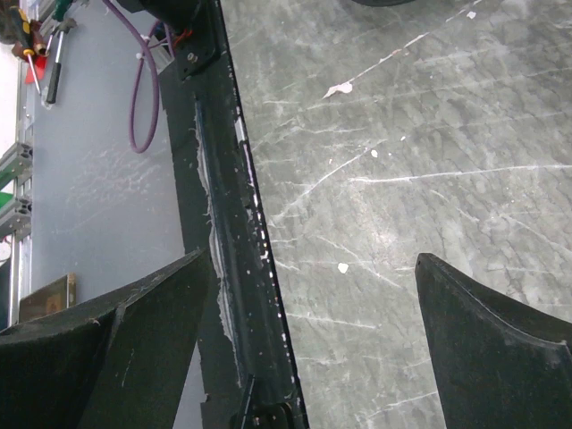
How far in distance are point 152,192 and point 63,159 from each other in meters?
0.288

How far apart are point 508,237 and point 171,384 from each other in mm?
248

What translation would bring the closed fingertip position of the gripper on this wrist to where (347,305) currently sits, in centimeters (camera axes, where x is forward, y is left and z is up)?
(18.6, -4.4, -6.1)

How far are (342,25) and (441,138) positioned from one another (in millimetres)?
172

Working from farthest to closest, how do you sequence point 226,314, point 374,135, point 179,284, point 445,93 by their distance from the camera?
point 226,314
point 374,135
point 445,93
point 179,284

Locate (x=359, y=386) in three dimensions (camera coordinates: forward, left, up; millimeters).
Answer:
(315, -61, -142)

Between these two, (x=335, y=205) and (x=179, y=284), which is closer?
(x=179, y=284)

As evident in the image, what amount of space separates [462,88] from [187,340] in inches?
11.44

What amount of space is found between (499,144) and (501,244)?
0.254 ft

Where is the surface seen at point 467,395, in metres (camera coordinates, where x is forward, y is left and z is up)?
(0.090, -0.044, -0.044)

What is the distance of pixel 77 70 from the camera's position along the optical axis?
754 millimetres

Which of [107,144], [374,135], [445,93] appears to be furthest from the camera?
[107,144]

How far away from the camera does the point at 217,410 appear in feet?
1.302

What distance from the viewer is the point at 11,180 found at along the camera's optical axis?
838 mm

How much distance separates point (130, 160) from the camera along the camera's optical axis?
1.909 feet

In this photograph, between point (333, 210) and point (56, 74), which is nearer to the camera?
point (333, 210)

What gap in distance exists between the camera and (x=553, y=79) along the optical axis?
10.47 inches

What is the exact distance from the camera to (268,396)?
0.365 meters

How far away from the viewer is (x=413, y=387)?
11.35 inches

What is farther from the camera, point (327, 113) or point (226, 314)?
point (226, 314)

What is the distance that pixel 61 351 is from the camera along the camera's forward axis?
72 mm

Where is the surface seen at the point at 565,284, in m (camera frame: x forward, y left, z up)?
(0.240, -0.187, -0.047)

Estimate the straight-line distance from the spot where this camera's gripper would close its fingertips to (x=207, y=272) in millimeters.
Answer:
39

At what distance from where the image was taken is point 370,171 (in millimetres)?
346

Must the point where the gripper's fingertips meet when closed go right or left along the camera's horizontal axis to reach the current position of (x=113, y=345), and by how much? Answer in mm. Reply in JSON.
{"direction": "left", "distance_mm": 47}

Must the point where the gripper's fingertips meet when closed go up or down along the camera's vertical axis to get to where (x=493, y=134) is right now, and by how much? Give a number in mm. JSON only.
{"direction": "up", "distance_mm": 80}

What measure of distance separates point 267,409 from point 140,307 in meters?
0.301
